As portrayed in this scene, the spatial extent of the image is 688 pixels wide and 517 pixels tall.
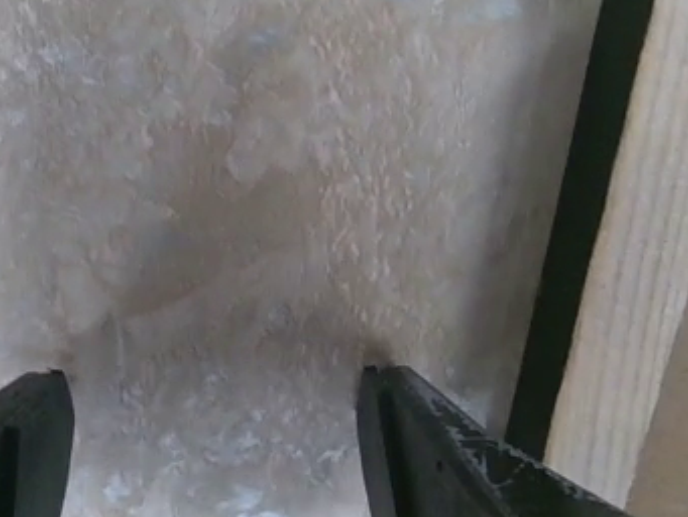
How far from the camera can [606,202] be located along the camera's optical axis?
0.139 meters

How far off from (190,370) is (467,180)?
57 mm

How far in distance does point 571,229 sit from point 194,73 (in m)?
0.064

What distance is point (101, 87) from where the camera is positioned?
5.18 inches

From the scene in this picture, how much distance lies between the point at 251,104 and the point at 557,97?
0.047m

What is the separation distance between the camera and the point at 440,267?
14.4 centimetres

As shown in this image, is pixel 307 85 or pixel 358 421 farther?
pixel 358 421

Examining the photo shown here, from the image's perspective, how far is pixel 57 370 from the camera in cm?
15.0

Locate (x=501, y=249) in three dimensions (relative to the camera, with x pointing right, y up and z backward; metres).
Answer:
(0.025, 0.002, -0.143)

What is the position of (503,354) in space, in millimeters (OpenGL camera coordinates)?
(27, -16, -150)

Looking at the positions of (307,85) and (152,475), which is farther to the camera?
(152,475)

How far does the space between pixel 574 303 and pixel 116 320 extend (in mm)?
76

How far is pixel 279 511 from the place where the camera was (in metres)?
0.161

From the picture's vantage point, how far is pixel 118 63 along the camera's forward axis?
13.0 cm

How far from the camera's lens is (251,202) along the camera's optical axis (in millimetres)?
139

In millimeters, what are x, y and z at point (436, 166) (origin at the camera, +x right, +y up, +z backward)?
(14, 14, -137)

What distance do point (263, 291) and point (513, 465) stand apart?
57mm

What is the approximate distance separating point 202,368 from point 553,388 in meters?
0.060

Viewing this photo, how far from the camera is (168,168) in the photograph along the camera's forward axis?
13.7cm

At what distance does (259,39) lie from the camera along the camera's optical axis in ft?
0.424
